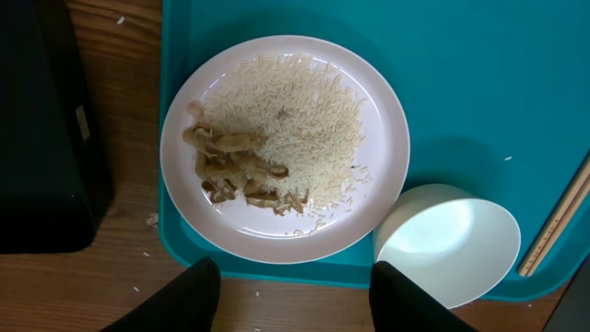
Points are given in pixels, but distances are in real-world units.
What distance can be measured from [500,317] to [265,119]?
0.37 meters

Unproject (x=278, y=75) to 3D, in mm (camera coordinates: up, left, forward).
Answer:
(64, 12, 208)

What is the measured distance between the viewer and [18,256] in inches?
10.59

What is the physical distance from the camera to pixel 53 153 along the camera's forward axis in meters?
0.23

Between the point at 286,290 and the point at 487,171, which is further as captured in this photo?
the point at 286,290

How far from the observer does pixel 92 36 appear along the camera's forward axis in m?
0.20

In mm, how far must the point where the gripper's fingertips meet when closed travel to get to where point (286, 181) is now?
137

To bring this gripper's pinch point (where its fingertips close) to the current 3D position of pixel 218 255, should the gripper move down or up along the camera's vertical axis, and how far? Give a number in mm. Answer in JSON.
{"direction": "down", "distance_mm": 48}

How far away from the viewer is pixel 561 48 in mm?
224

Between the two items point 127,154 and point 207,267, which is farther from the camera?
point 127,154

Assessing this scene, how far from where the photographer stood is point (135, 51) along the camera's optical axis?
0.20 meters

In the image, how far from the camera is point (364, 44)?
0.697 ft

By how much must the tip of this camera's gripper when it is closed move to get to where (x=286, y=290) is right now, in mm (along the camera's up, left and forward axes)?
(-94, 9, 216)

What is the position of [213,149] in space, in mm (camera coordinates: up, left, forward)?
(13, 60, 219)

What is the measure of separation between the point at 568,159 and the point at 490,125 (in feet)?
0.29

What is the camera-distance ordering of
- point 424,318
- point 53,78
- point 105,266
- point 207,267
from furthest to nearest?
point 105,266 → point 53,78 → point 207,267 → point 424,318

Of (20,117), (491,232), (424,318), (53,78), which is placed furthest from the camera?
(491,232)

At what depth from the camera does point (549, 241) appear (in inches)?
11.79

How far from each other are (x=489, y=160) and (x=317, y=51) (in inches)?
7.10

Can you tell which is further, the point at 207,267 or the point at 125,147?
the point at 125,147

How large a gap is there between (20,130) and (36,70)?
0.05 m

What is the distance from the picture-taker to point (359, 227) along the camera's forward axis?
25.9 cm

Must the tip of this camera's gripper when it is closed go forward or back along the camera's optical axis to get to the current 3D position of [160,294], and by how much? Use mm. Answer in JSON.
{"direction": "back", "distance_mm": 27}

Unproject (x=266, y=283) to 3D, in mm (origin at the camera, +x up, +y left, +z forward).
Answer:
(-118, 30, 304)

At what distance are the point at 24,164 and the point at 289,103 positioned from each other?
21.2cm

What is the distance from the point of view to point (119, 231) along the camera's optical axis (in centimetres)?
26.5

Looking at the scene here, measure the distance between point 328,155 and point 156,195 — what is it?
0.486 ft
